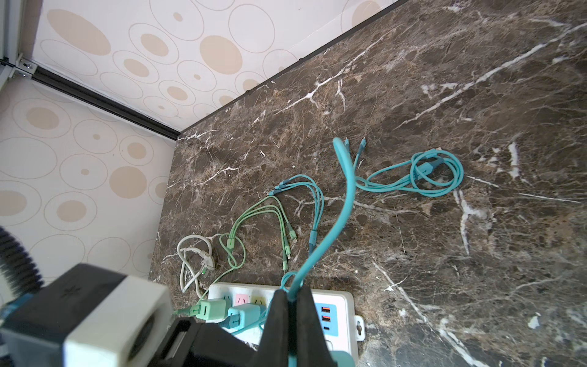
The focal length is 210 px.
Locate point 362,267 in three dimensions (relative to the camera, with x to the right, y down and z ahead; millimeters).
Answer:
(101, 113, 294)

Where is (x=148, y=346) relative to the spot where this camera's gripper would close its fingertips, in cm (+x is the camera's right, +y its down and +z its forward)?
(-7.7, 3.0, 1.3)

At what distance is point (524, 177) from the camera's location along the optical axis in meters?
0.221

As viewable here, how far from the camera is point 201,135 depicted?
2.259ft

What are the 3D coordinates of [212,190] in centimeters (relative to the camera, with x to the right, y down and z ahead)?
(-22.0, 2.0, 56.6)

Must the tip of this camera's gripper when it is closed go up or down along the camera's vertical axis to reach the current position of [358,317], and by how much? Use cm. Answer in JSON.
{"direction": "down", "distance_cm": 11.9}

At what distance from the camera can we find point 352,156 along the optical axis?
34.7 centimetres

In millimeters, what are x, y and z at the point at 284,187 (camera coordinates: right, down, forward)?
(-16, 10, 409)

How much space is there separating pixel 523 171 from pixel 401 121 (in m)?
0.146

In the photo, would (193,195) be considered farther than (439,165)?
Yes

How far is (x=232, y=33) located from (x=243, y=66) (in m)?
0.084

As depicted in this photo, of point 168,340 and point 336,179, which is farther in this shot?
point 336,179

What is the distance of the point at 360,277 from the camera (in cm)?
29.2

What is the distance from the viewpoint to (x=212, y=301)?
0.353 meters

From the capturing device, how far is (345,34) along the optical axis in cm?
43.9

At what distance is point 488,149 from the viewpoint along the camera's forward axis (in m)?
0.245

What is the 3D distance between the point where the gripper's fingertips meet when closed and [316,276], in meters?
0.255

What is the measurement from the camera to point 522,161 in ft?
0.739

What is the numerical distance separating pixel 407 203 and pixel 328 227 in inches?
4.81

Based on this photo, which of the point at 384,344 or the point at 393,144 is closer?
the point at 384,344

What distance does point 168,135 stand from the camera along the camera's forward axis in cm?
81.5

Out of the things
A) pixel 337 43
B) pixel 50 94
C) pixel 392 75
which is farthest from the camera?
pixel 50 94

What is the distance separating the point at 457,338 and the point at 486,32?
1.184 ft

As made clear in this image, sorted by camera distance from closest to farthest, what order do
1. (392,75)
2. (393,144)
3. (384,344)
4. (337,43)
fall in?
(384,344), (393,144), (392,75), (337,43)

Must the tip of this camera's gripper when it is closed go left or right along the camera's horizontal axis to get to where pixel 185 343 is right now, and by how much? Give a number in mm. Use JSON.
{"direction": "left", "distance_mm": 75}

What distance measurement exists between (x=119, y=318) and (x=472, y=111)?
379 millimetres

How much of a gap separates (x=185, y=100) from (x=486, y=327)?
82.4 cm
